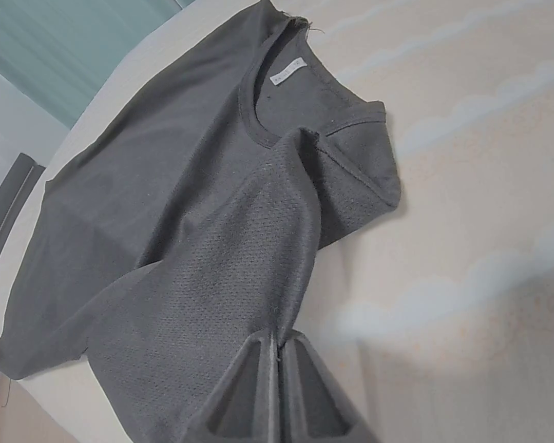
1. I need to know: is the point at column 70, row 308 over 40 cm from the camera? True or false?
False
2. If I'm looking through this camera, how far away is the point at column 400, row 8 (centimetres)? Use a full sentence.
Seen from the camera, the point at column 400, row 8 lies at a depth of 17.4 cm.
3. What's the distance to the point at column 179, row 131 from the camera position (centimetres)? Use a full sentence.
The z-distance from the camera to the point at column 179, row 131 is 24.2 cm.
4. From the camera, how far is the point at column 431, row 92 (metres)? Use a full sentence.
The point at column 431, row 92 sits 0.128 m from the camera.
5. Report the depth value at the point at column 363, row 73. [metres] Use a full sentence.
The point at column 363, row 73 is at a depth of 0.160 m.
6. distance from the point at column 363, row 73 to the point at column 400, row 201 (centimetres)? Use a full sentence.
The 3D distance between the point at column 363, row 73 and the point at column 400, row 201 comes to 10.3 cm.
